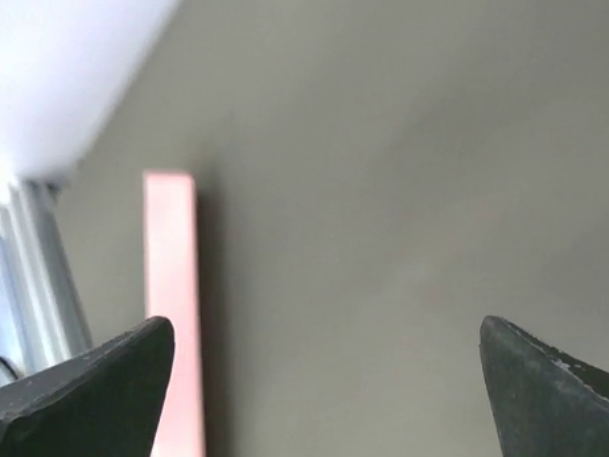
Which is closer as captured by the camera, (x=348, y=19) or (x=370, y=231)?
(x=370, y=231)

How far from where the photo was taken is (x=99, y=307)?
418 mm

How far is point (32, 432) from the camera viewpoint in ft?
0.26

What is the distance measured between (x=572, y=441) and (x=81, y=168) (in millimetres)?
448

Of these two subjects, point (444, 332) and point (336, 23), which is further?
point (336, 23)

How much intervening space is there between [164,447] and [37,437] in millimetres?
231

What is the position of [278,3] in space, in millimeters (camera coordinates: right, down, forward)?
(-15, -131, 310)

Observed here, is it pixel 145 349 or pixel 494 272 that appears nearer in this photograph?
pixel 145 349

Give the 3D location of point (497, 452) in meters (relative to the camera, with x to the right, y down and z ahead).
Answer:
(0.079, 0.092, 0.202)

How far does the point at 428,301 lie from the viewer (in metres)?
0.23

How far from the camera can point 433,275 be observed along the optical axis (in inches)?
8.99

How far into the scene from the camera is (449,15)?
0.23 m

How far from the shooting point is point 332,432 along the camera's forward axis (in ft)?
0.85

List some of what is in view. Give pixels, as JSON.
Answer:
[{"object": "pink strip", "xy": [179, 385]}]

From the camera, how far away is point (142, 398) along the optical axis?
12.4cm

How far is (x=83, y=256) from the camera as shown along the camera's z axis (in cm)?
44.1

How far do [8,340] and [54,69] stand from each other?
0.870 ft

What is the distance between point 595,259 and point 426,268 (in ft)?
0.23
